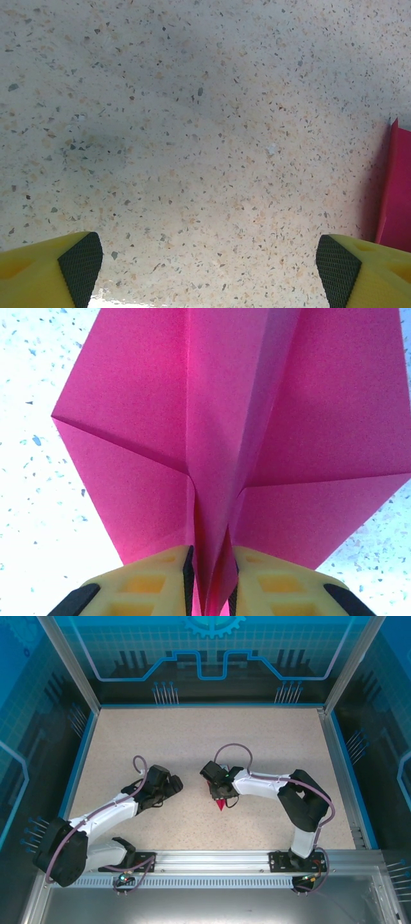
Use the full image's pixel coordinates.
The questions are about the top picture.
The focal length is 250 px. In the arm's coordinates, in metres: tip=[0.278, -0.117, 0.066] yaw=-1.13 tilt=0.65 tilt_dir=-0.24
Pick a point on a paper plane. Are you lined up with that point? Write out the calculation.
Paper plane: pixel (397, 185)
Spot straight below the gripper: (167, 214)
Error right in the picture ≈ 0.204 m
Error up in the picture ≈ 0.008 m
Picture right, in the arm's axes = (cos(yaw), sin(yaw)) = (cos(-1.13), sin(-1.13)) = (0.427, -0.904)
Picture up, in the arm's axes = (-sin(yaw), cos(yaw)) = (0.904, 0.427)
Move = error right · picture right + error up · picture up = 0.204 · (0.427, -0.904) + 0.008 · (0.904, 0.427) = (0.094, -0.181) m
New position = tip + move = (0.278, -0.117) + (0.094, -0.181) = (0.372, -0.298) m
Length of the move = √(0.094² + (-0.181)²) = 0.204 m
Lined up (within 0.02 m)? 0.204 ≥ 0.02, so no
